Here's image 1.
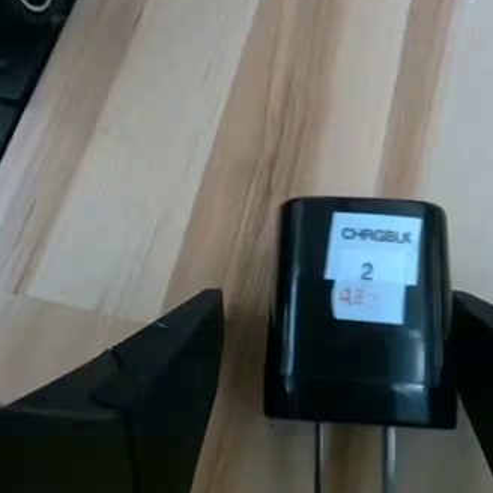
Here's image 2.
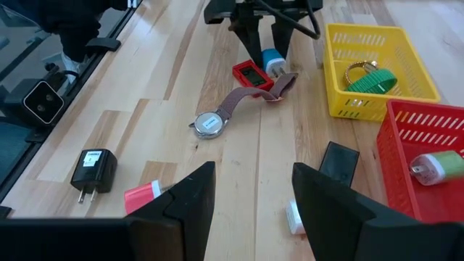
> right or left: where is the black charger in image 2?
Left
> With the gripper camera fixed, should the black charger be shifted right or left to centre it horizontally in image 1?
Left
